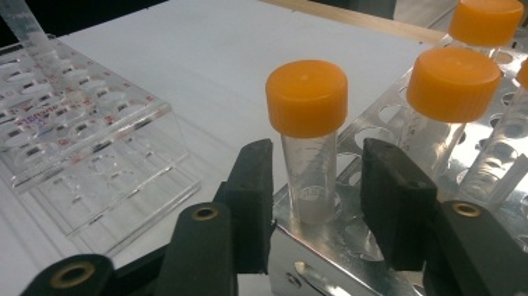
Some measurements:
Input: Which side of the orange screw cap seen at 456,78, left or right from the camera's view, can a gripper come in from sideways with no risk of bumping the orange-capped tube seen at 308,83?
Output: right
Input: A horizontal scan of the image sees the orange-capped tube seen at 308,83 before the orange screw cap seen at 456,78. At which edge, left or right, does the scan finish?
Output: right
